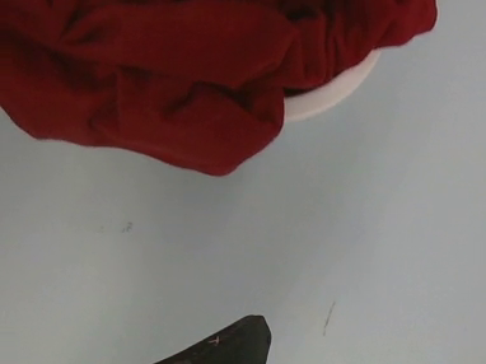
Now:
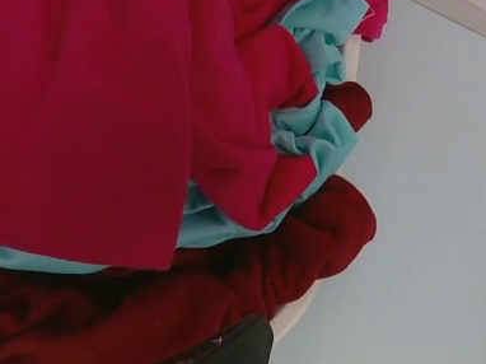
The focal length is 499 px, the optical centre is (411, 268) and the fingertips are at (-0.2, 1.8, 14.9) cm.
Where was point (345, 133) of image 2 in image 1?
out of view
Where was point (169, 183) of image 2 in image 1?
out of view
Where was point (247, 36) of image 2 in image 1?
out of view
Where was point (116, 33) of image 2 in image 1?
out of view
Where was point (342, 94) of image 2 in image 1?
out of view
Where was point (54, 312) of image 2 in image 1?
out of view
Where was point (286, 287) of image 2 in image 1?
[347, 48]
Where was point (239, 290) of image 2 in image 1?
[303, 31]
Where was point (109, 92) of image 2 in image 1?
out of view
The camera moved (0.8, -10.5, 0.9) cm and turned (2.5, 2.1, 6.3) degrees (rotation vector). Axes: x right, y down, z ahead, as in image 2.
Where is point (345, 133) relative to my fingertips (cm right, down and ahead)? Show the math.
Same point in image 1: out of view, so can't triangulate
Estimated depth ~ 24.8 cm
Right of the camera = (x - centre x) * depth / focal length = (345 - 411) * 24.8 / 499 = -3.3 cm
Down from the camera = (y - centre y) * depth / focal length = (133 - 268) * 24.8 / 499 = -6.7 cm
From the fingertips = (right, down, depth) - fingertips = (-3.3, -6.7, 24.8) - (-0.2, 1.8, 14.9) = (-3.1, -8.5, 9.9) cm
Between the fingers? no
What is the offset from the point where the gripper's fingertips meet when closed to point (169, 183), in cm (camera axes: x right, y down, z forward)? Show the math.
Same point in image 1: out of view, so can't triangulate
Estimated depth ~ 16.8 cm
Right of the camera = (x - centre x) * depth / focal length = (169 - 411) * 16.8 / 499 = -8.1 cm
Down from the camera = (y - centre y) * depth / focal length = (183 - 268) * 16.8 / 499 = -2.9 cm
From the fingertips = (right, down, depth) - fingertips = (-8.1, -2.9, 16.8) - (-0.2, 1.8, 14.9) = (-7.9, -4.7, 1.9) cm
Between the fingers? no
